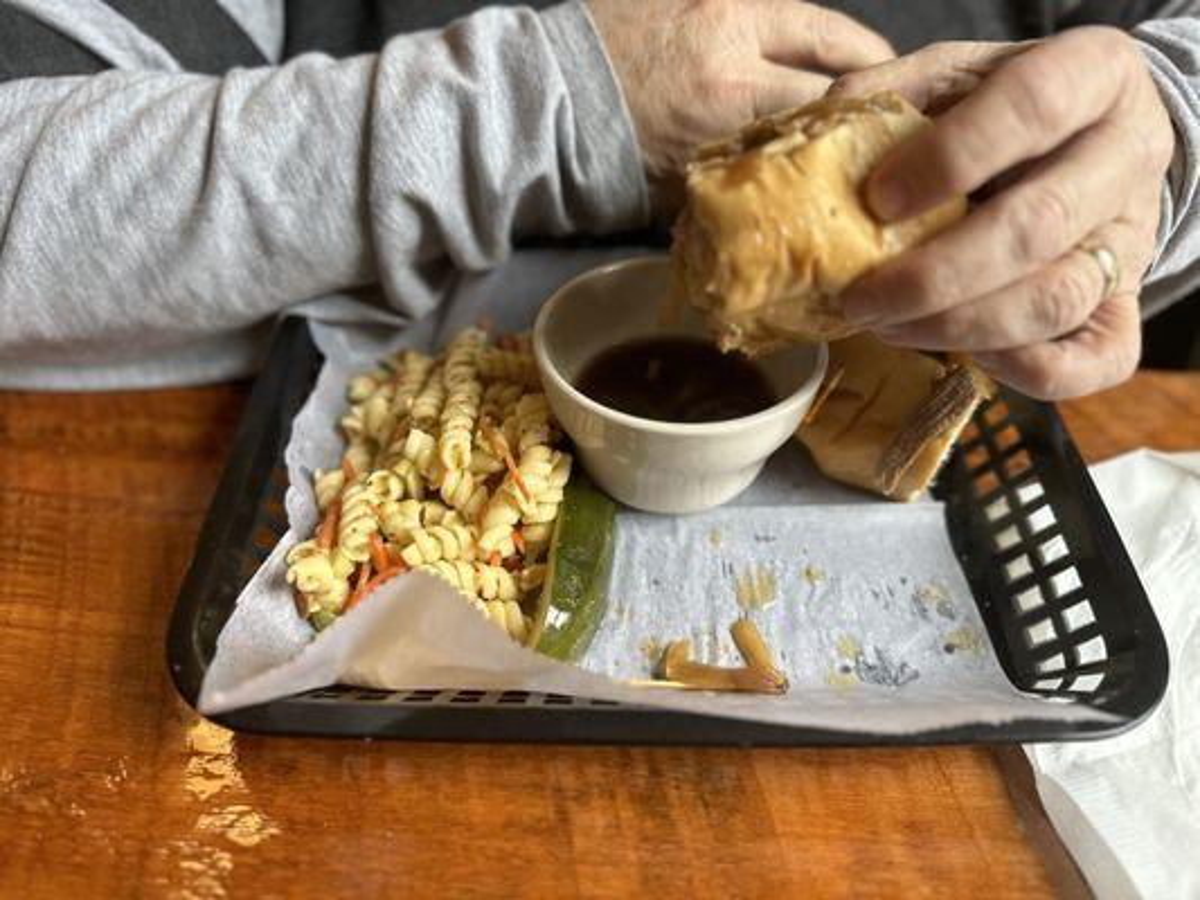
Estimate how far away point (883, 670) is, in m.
0.32
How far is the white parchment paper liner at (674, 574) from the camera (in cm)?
32.4
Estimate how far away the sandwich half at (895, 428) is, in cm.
35.3
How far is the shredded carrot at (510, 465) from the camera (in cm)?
33.6
